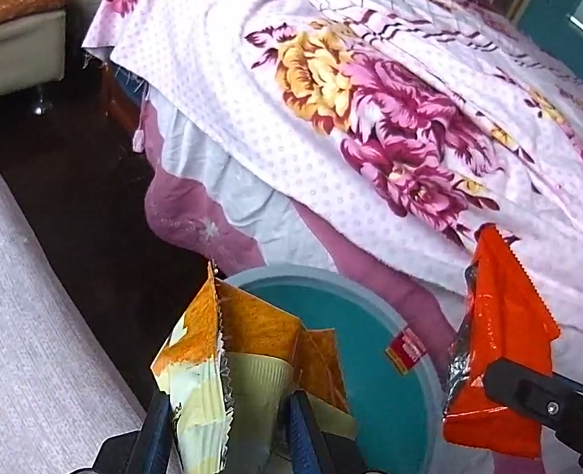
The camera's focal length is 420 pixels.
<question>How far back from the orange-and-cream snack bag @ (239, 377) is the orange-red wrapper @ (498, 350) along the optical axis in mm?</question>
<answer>61</answer>
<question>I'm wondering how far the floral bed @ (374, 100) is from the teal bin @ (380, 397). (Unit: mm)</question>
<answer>277</answer>
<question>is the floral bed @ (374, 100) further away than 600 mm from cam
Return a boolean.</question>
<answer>false</answer>
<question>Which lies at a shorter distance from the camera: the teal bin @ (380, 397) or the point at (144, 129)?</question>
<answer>teal bin @ (380, 397)</answer>
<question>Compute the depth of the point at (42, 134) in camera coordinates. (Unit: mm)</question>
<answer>1007</answer>
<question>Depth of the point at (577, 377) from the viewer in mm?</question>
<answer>284</answer>
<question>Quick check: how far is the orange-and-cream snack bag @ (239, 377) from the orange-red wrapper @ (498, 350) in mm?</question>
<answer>127</answer>
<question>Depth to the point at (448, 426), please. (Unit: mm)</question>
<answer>161</answer>
